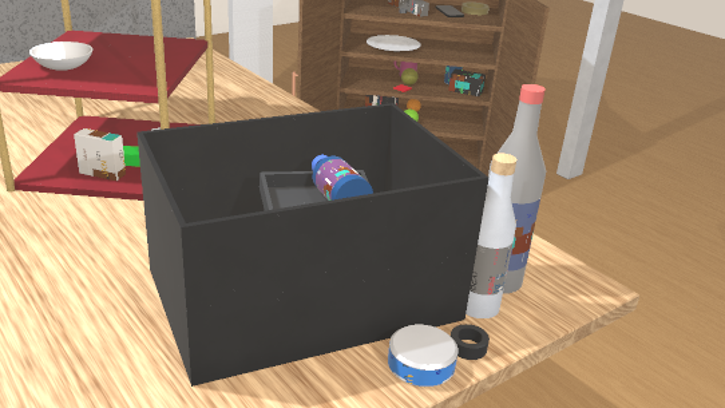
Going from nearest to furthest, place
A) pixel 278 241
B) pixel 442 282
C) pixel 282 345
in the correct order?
1. pixel 278 241
2. pixel 282 345
3. pixel 442 282

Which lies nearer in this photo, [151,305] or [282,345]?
[282,345]

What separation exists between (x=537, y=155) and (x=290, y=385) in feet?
1.447

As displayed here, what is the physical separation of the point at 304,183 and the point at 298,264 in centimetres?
20.6

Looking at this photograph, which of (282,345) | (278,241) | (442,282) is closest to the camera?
(278,241)

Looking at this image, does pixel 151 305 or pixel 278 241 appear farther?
pixel 151 305

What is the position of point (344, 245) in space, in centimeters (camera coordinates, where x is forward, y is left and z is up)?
(85.6, 2.2, -4.9)

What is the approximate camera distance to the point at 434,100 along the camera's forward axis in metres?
2.864

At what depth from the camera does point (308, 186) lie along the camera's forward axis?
1025 mm

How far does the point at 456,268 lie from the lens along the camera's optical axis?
954 millimetres

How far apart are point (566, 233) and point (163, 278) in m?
1.939

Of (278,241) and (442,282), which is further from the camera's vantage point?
(442,282)

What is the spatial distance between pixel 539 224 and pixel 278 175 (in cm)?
182.1

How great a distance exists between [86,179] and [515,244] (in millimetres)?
744

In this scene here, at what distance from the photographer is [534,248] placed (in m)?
1.189

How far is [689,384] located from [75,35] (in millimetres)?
1720

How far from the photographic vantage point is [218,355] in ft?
2.798

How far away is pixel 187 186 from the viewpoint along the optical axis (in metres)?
1.017

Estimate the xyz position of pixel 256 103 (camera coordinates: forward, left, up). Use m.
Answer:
(1.667, 0.244, 0.229)

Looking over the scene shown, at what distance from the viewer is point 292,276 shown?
2.771ft

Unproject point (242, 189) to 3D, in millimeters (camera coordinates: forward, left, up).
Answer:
(1057, 174, 21)

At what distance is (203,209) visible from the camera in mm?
1045

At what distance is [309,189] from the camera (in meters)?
1.020
